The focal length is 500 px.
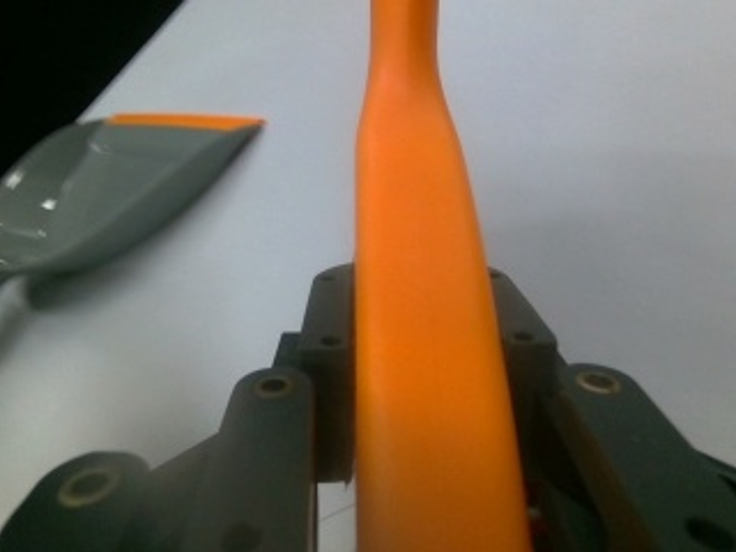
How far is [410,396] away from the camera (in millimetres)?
71

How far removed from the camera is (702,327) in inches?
5.39

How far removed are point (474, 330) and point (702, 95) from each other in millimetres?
162

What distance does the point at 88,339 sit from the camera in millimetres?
254

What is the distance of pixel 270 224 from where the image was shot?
241 mm

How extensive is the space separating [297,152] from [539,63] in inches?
4.91

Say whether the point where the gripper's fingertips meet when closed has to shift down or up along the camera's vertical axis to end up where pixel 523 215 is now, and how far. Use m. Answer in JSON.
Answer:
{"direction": "up", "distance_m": 0.029}

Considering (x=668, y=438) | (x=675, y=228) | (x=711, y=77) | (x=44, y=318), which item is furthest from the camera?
(x=44, y=318)

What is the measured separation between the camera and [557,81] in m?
0.212

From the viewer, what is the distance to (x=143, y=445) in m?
0.199

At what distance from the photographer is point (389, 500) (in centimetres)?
6.3

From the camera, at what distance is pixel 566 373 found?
73mm

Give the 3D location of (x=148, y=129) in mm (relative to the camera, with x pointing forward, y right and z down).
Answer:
(345, -153, -102)

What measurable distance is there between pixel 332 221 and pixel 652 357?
13.6 cm

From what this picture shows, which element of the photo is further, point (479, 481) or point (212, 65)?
point (212, 65)

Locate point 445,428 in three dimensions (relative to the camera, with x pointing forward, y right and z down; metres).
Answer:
(0.068, 0.010, 0.021)

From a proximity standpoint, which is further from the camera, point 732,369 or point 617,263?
point 617,263

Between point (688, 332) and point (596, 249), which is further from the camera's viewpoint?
point (596, 249)

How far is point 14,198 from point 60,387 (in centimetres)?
16.8

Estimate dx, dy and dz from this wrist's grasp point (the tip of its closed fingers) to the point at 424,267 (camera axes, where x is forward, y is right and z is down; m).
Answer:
(-0.033, 0.001, -0.008)

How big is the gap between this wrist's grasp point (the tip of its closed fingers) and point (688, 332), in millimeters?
85

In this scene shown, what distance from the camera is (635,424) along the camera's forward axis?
0.062m

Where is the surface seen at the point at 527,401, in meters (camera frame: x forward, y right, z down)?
(0.078, 0.025, 0.019)

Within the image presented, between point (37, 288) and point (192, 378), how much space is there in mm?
166

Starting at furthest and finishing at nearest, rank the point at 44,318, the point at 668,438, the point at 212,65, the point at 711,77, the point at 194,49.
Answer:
the point at 194,49, the point at 212,65, the point at 44,318, the point at 711,77, the point at 668,438

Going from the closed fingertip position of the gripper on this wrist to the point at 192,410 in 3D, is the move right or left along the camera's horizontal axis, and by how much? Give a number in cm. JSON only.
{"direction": "left", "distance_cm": 7.8}

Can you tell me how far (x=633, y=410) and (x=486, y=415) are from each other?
0.061 feet
